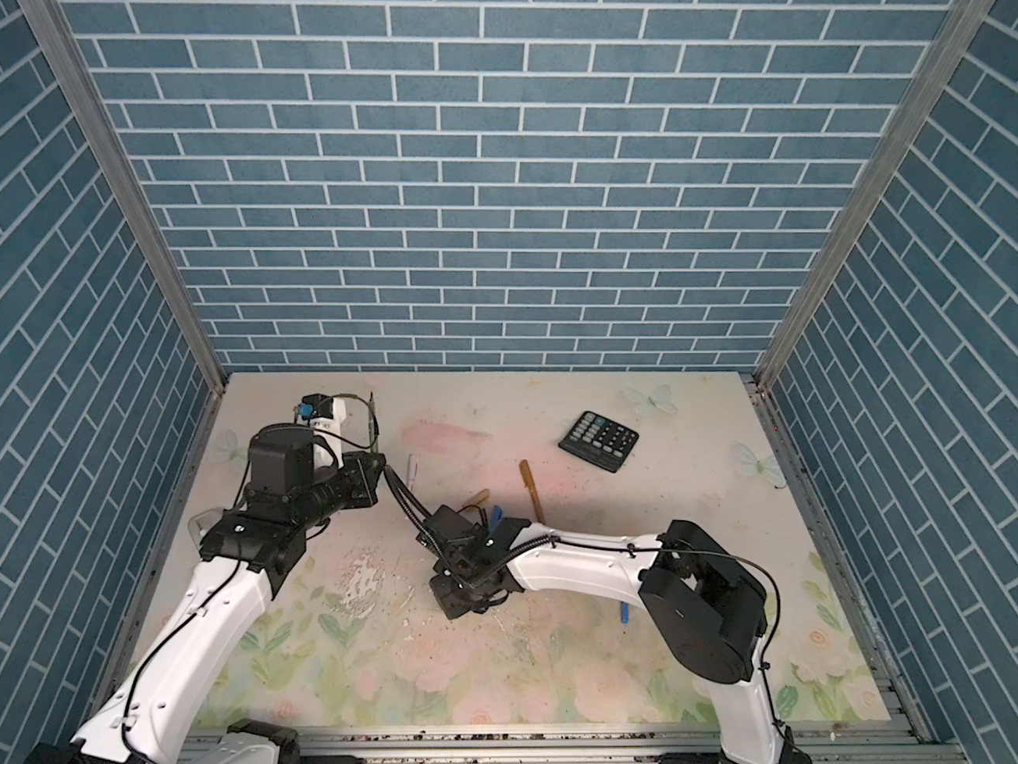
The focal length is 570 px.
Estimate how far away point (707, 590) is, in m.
0.555
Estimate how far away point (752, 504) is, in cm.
104.8
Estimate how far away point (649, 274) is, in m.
1.076
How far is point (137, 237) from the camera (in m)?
0.980
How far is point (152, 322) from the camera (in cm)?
103.8
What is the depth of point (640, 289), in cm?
109.9
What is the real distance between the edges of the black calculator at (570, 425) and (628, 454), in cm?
12.1
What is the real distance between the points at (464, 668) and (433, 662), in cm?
4.7
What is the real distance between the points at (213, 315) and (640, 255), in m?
0.834
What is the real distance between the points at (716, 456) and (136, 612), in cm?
107.6
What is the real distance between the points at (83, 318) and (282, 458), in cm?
50.9
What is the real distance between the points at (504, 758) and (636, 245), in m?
0.856
